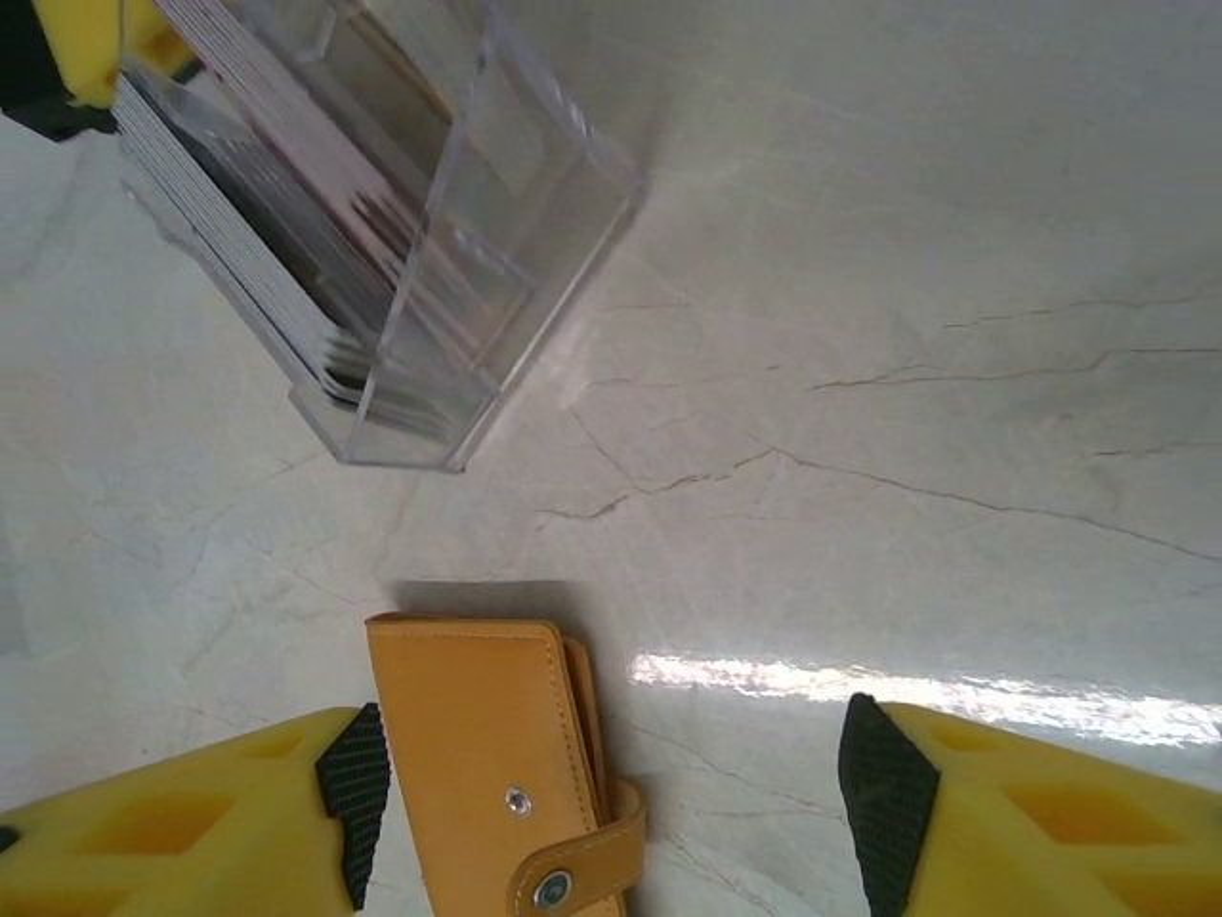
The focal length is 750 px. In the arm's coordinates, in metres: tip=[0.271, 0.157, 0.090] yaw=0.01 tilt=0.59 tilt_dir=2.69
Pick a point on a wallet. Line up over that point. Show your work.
Wallet: at (487, 747)
Spot straight below the gripper: (810, 554)
Gap right in the picture ≈ -0.085 m
Gap up in the picture ≈ -0.067 m
Picture right, in the arm's axes = (cos(yaw), sin(yaw)) = (cos(0.01), sin(0.01)) = (1.000, 0.010)
Picture up, in the arm's axes = (-sin(yaw), cos(yaw)) = (-0.010, 1.000)
Move = gap right × picture right + gap up × picture up = -0.085 × (1.000, 0.010) + (-0.067) × (-0.010, 1.000) = (-0.084, -0.068) m
Target = tip + move = (0.271, 0.157) + (-0.084, -0.068) = (0.187, 0.089) m
Length of the move = √((-0.084)² + (-0.068)²) = 0.108 m
Lined up before the move (within 0.02 m)? 0.108 ≥ 0.02, so no
